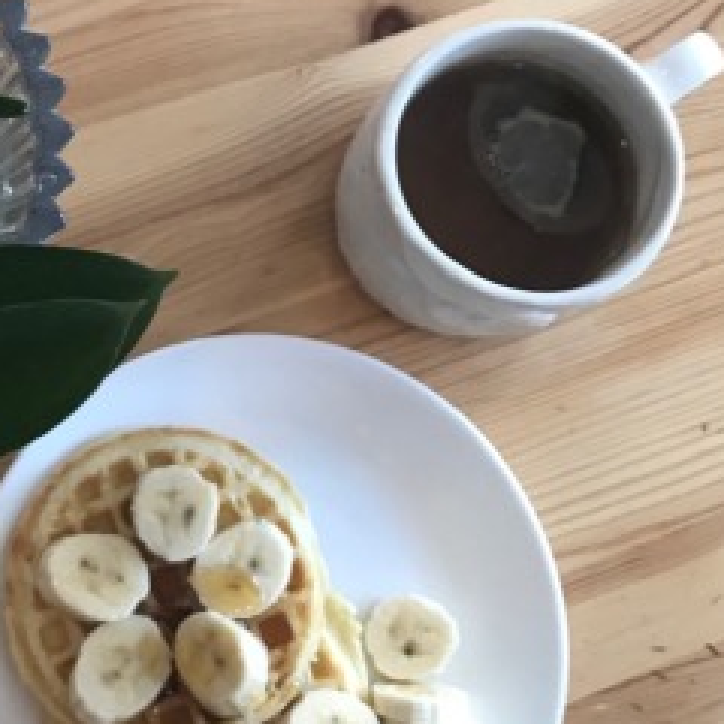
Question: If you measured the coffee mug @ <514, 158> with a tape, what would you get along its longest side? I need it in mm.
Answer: around 119 millimeters

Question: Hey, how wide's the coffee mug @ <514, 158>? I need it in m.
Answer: Looks like 0.084 meters.

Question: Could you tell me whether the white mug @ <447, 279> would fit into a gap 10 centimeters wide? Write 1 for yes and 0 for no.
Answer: 1

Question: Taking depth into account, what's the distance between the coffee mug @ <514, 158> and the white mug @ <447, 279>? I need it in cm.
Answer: About 5.0 centimeters, straight-line.

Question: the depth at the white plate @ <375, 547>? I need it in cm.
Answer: Depth: 74.9 centimeters.

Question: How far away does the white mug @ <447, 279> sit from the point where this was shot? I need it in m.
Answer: It's about 0.711 meters away.

